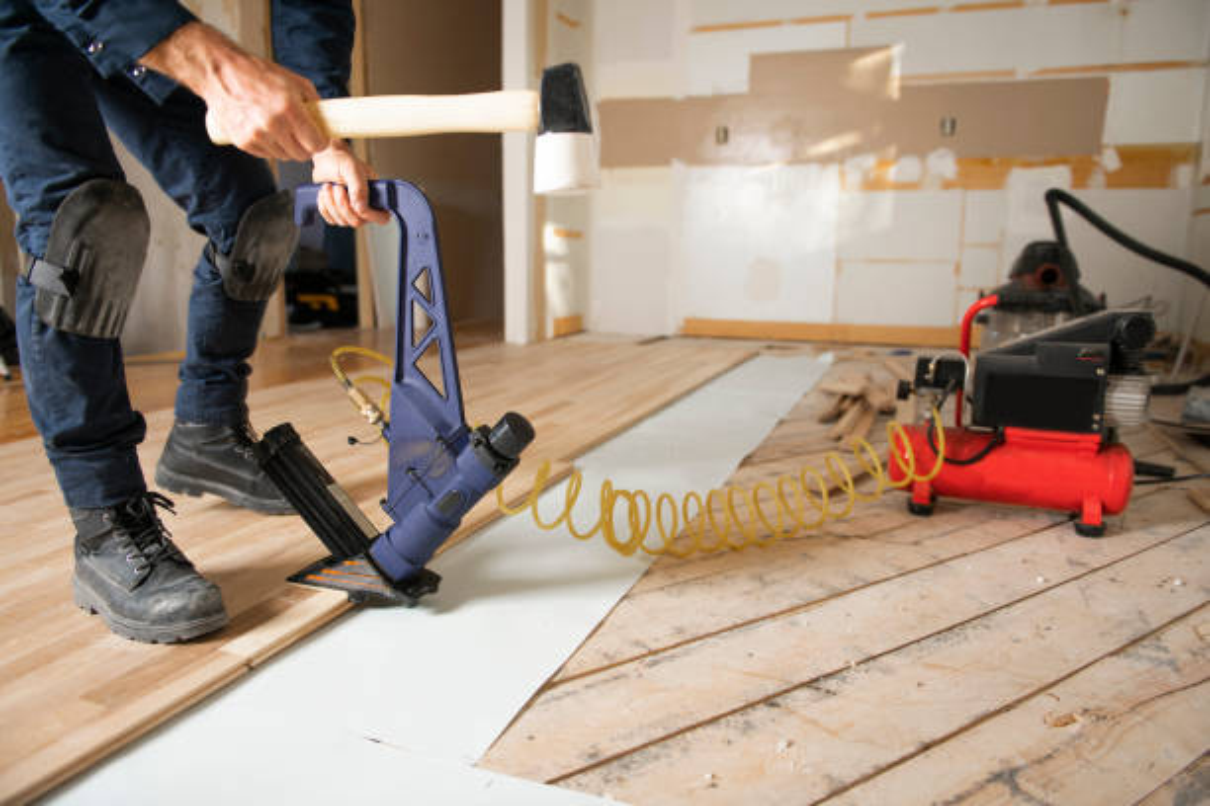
To grasp the yellow coiled air hose at (712, 508), the gripper must open about 0.11 meters.
Side to side, the width of the blue nail gun at (410, 433) is about 0.35 meters.
In the real world, the longest dimension of the blue nail gun at (410, 433) is about 0.59 meters.
Comparing how far the yellow coiled air hose at (712, 508) and the blue nail gun at (410, 433) are from the camera, the nearer is the blue nail gun.
distance from the hammer at (479, 115) to the yellow coiled air hose at (712, 508) is roughly 0.96 meters
